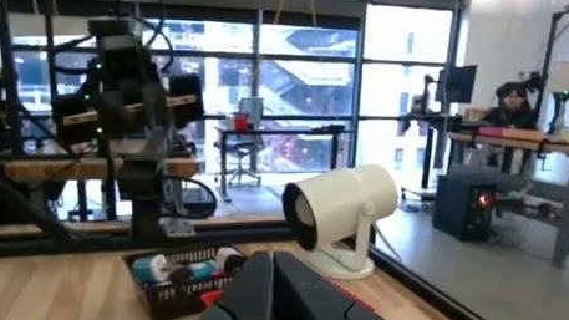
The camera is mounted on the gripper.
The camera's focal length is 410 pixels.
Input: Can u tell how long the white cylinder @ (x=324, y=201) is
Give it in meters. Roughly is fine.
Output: 0.17 m
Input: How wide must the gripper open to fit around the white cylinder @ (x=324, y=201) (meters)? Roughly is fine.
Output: 0.10 m
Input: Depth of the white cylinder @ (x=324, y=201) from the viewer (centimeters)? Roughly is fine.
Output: 58 cm
